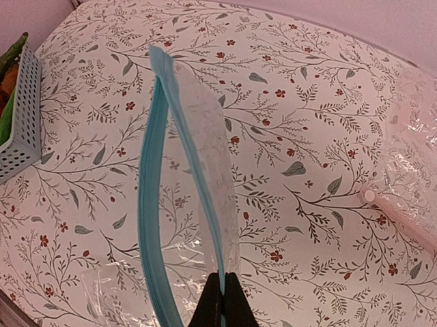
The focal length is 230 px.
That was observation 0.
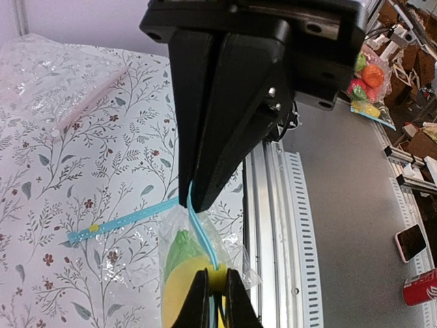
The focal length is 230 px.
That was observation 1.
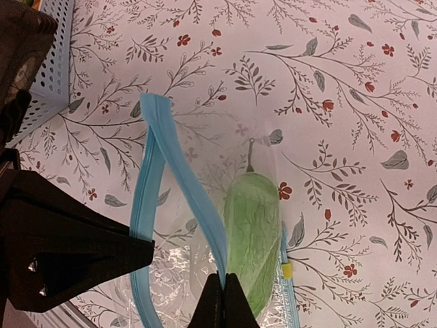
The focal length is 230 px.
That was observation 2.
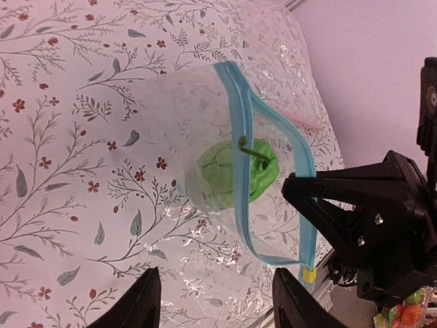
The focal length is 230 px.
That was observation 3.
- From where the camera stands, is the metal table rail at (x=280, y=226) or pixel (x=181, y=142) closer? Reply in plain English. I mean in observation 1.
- pixel (x=181, y=142)
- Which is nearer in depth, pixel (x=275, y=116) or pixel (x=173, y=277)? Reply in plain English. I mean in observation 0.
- Pixel (x=173, y=277) is closest.
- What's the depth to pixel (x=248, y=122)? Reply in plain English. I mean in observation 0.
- Roughly 324 mm.
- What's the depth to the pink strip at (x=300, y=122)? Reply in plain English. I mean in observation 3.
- About 501 mm.
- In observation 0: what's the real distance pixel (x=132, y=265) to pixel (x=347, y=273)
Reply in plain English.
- Roughly 272 mm.
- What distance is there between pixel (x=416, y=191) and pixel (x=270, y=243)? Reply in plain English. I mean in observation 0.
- The distance is about 258 mm.
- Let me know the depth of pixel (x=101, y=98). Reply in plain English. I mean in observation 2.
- Its depth is about 258 mm.
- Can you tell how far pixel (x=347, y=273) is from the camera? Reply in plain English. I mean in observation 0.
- It's about 243 mm away.
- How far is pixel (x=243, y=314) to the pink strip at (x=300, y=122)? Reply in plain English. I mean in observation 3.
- I'd say 408 mm.
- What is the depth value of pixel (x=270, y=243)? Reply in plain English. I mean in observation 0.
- About 264 mm from the camera.
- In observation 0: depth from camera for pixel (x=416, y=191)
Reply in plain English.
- Its depth is about 277 mm.
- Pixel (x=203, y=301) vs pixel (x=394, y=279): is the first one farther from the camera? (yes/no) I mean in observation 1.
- No
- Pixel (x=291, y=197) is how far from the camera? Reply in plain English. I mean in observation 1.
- Approximately 412 mm.
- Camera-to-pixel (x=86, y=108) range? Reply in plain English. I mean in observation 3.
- Roughly 248 mm.
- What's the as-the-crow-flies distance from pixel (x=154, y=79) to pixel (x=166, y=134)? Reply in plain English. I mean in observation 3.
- About 86 mm, straight-line.
